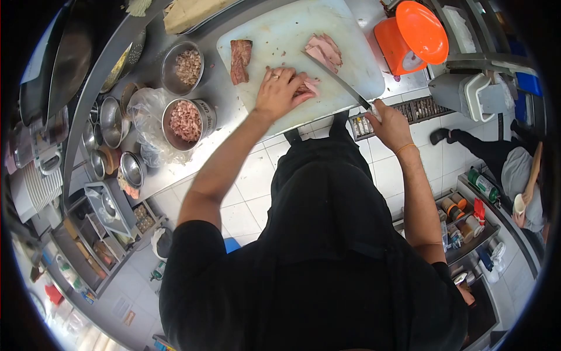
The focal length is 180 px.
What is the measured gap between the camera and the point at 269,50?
392 mm

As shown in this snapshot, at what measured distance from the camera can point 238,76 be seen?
408 millimetres

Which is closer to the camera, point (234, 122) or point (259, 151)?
point (234, 122)

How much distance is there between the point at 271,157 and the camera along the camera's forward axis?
145.4cm

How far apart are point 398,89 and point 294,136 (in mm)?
985

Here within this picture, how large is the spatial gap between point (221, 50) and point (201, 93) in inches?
6.41

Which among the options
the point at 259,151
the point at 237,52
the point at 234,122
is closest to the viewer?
the point at 237,52

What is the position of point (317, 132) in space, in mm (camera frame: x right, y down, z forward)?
(294, -345, 1334)

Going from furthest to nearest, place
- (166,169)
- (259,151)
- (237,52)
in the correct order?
1. (259,151)
2. (166,169)
3. (237,52)

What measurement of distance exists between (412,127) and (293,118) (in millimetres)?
1354

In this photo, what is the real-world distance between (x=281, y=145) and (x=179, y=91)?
3.168ft

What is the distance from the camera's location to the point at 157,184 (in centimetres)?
68.6

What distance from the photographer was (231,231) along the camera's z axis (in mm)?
1898

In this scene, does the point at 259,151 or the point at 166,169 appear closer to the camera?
the point at 166,169

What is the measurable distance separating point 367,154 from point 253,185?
1.017 m

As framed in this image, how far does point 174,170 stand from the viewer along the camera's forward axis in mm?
644

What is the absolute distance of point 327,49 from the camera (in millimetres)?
355

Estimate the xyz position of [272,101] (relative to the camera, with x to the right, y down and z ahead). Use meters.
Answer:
(-0.016, -0.180, 0.397)

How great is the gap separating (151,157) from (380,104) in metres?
0.748

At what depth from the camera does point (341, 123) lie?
1.157 m

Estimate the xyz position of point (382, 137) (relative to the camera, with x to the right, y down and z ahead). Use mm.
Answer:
(236, -93, 357)

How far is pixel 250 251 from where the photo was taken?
0.898ft
